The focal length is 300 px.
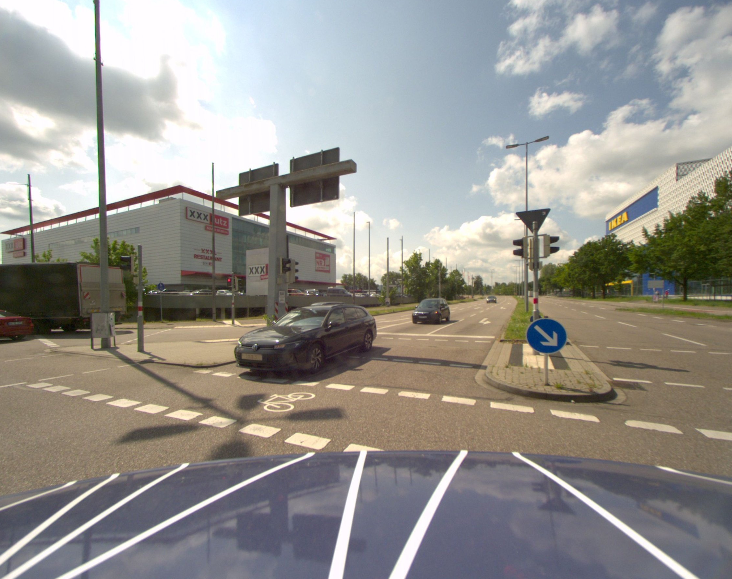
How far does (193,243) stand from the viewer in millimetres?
77315

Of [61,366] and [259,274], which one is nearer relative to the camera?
[61,366]

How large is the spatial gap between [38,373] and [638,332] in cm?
2414

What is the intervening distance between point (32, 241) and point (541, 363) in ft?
114

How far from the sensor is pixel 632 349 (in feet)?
34.2

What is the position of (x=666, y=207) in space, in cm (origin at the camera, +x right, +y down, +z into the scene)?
(7697, -2090, 7757)

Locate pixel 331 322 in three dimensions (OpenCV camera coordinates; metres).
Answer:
(-0.92, 0.89, 7.86)

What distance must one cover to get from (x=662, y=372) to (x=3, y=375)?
54.9 ft

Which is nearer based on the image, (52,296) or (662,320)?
(52,296)

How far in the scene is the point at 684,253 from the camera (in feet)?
128

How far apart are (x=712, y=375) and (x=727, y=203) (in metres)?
41.3

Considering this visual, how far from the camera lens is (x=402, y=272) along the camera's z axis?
192 ft

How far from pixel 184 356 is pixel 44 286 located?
1238 centimetres

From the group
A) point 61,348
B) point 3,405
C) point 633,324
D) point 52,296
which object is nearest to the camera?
point 3,405

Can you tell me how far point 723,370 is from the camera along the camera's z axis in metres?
7.57

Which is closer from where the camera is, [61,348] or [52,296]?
[61,348]

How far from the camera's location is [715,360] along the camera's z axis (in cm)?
859

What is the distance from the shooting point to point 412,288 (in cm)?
5908

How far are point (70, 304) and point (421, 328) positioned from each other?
737 inches

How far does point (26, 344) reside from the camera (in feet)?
41.4

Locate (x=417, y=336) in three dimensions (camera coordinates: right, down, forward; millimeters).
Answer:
(2649, 2443, 15239)

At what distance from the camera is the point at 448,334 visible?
1585cm

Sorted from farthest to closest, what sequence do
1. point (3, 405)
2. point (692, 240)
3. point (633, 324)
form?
1. point (692, 240)
2. point (633, 324)
3. point (3, 405)
